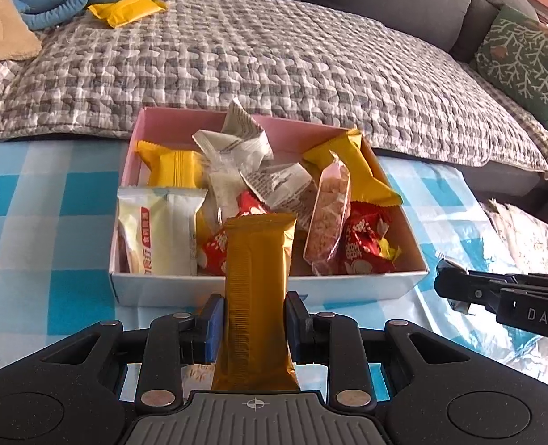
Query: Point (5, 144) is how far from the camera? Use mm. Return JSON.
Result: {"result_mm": 282}
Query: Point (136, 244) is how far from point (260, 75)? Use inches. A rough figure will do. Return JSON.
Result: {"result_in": 11}
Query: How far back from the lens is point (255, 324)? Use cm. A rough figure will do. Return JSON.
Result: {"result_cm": 13}
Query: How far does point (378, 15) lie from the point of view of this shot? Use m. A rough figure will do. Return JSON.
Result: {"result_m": 0.78}
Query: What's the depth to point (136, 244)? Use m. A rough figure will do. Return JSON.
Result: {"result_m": 0.22}
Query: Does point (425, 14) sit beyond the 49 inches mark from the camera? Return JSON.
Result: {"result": false}
